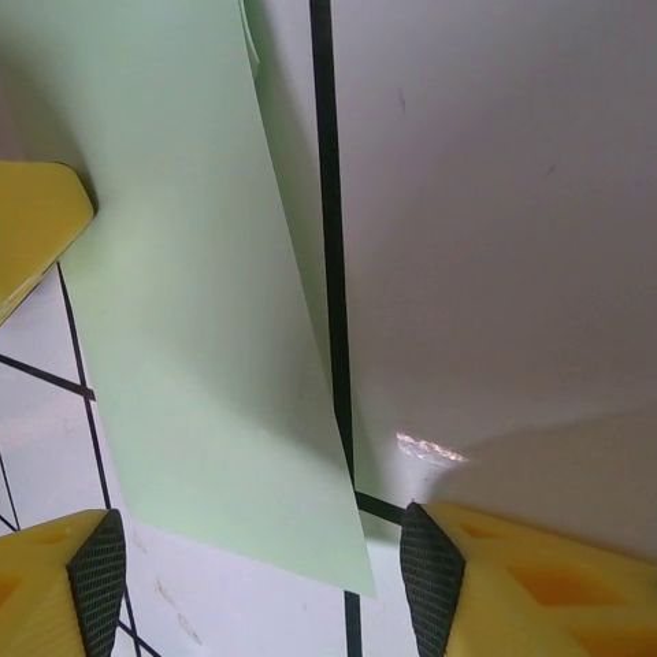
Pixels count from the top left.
Operator: How far to go forward till I'm level with the pale mint-green paper sheet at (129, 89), in millimetres? Write numbers in words.
Robot: sixty-two millimetres
Operator: Exercise: find the lateral displacement from the fingertips to the pale mint-green paper sheet. In millimetres, please. Write numbers in words.
Robot: twenty-nine millimetres left
Operator: How much up or down, in end-effector terms, separates the jaws' aim from the pale mint-green paper sheet, in millimetres? Write numbers in words.
Robot: sixty-eight millimetres up
